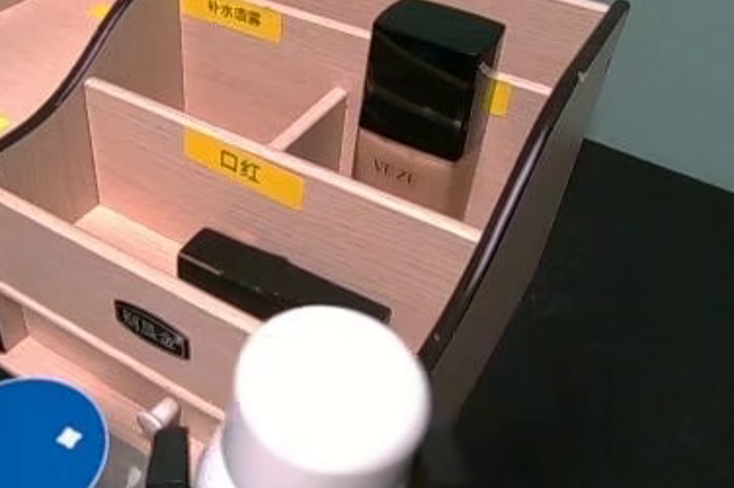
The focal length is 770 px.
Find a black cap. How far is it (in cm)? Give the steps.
Position in the image: (430, 57)
Edges: (401, 144), (447, 7)
Span in the image = sqrt((447 - 401)^2 + (144 - 7)^2) = 145 px
Actual span ≈ 4.6 cm
Depth = focal length * actual span / span in the image = 770 * 4.6 / 145 = 24.4 cm
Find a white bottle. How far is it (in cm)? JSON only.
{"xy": [330, 467], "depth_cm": 11.8}
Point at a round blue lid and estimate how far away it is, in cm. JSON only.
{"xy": [12, 459], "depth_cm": 22.2}
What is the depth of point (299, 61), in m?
0.30
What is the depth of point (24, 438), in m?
0.23
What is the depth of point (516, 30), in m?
0.30
